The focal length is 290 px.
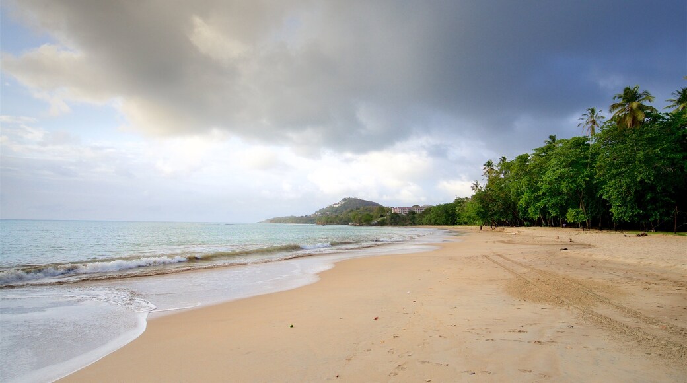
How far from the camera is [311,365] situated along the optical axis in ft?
12.0

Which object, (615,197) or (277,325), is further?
(615,197)

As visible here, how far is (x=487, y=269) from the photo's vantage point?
37.7 feet

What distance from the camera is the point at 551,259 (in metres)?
13.7

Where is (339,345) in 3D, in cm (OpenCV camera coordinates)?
(-6, 230, 426)

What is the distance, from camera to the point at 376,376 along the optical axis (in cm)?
325

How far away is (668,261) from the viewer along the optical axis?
419 inches

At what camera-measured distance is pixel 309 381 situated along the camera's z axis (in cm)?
325

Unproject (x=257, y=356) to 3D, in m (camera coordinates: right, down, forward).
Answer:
(-1.21, 2.31, 3.99)

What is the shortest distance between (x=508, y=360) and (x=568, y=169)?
39378 mm

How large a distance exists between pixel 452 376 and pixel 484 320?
2.31 meters

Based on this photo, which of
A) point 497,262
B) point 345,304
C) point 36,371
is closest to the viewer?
point 36,371

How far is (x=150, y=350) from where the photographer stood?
14.9 feet

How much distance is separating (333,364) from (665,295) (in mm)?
8056

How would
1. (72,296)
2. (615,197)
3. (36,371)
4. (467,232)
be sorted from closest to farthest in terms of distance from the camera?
1. (36,371)
2. (72,296)
3. (615,197)
4. (467,232)

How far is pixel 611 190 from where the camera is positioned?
27125 millimetres

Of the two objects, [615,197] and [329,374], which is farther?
[615,197]

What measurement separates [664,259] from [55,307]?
20131mm

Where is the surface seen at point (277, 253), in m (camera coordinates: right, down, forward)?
(-5.32, 5.00, 23.11)

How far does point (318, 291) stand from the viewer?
8766 millimetres

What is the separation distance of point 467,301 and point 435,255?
11891 millimetres

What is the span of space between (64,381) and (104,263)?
43.3 ft

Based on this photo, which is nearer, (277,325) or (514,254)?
(277,325)
